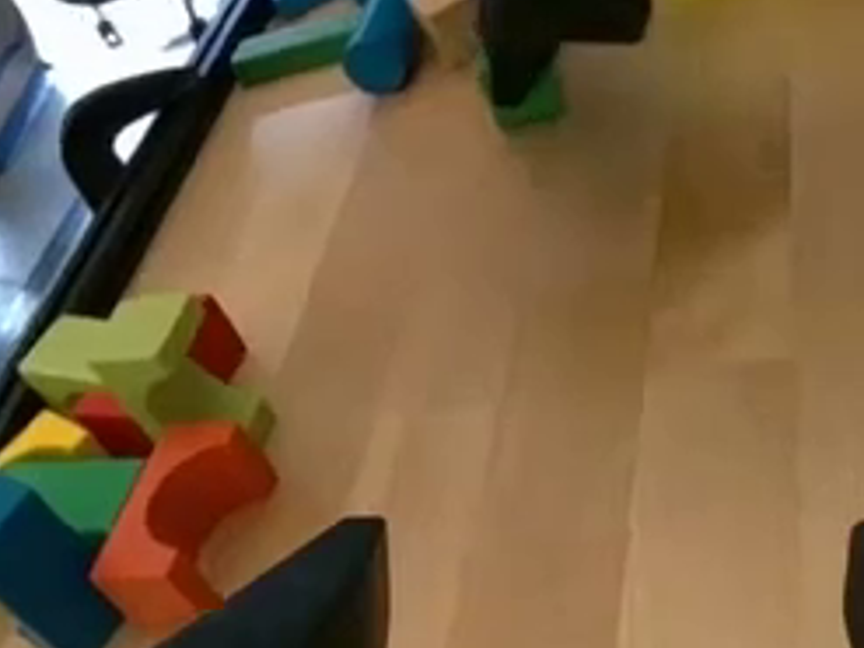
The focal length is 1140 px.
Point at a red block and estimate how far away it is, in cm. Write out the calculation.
Position in the image: (208, 474)
Endpoints: (136, 624), (233, 430)
Apparent size = √((233 − 136)² + (624 − 430)²) = 217 px
Physical size ≈ 6.7 cm
Depth = focal length × physical size / apparent size = 1140 × 6.7 / 217 = 35.2 cm
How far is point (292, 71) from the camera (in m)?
0.590
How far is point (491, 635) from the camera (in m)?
0.313
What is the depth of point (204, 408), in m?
0.391
